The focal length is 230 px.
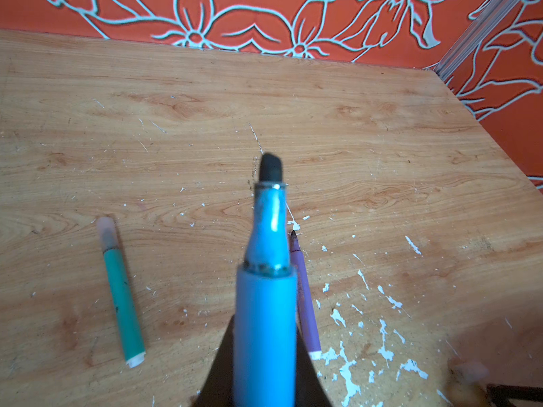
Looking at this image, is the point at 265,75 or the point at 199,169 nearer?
the point at 199,169

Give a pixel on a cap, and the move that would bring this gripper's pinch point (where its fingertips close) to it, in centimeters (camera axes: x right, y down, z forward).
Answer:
[108, 233], offset (-16.0, -2.0, 12.9)

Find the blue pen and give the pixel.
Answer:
[264, 317]

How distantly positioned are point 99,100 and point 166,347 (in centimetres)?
31.7

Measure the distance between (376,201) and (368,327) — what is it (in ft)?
0.549

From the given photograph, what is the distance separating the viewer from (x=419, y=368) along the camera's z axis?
10.22 inches

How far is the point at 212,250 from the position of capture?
0.256 metres

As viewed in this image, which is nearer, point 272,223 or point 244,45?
point 272,223

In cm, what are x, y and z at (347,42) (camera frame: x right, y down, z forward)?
(17.7, -35.5, 53.9)

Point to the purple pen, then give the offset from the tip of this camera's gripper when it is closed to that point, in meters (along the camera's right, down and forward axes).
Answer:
[304, 299], offset (0.042, 0.046, 0.152)

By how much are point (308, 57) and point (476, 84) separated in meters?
0.464

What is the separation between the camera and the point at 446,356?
10.79 inches

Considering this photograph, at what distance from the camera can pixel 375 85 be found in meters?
0.525

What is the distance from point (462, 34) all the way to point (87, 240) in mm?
906

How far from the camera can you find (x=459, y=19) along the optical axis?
0.577m

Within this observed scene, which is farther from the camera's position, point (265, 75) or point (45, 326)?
point (265, 75)

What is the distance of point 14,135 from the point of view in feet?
0.825

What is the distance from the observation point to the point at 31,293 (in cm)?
19.3

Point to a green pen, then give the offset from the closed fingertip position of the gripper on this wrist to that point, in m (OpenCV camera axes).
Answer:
(121, 299), offset (-0.128, 0.033, 0.105)

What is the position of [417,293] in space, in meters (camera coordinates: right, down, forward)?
(0.181, 0.105, 0.302)

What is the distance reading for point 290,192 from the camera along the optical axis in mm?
323
